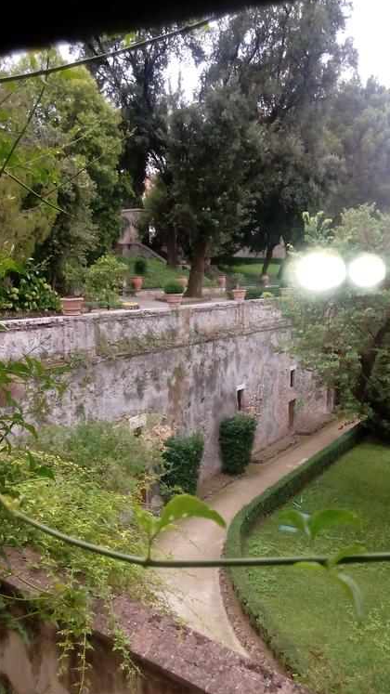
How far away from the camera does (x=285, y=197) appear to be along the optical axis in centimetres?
2142

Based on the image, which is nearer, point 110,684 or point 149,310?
point 110,684

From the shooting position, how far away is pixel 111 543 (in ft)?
8.77

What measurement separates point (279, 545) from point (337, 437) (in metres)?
6.80

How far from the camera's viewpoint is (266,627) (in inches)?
239

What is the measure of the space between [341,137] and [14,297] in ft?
79.2

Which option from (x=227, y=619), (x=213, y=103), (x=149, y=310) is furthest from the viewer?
(x=213, y=103)

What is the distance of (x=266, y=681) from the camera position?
2.23 meters

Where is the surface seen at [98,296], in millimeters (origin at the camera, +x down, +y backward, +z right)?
(-1229, -12008, -2359)

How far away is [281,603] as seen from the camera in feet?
22.4

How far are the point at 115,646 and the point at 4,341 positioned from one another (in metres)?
5.35

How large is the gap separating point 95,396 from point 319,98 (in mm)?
16665

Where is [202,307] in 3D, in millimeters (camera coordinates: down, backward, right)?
(-893, -10944, 176)

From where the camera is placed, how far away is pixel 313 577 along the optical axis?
7.58m

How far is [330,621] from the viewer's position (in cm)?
639

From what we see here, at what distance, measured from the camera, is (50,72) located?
120 cm

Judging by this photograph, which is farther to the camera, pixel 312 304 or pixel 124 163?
pixel 124 163

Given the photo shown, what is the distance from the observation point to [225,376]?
11.8m

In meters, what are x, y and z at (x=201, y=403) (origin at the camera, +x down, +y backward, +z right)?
(1.28, -11.03, 0.14)

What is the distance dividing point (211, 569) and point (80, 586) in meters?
6.20

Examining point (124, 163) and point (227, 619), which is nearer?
point (227, 619)

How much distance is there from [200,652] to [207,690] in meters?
0.24

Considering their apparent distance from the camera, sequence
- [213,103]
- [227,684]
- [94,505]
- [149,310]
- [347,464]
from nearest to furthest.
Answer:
[227,684]
[94,505]
[149,310]
[347,464]
[213,103]
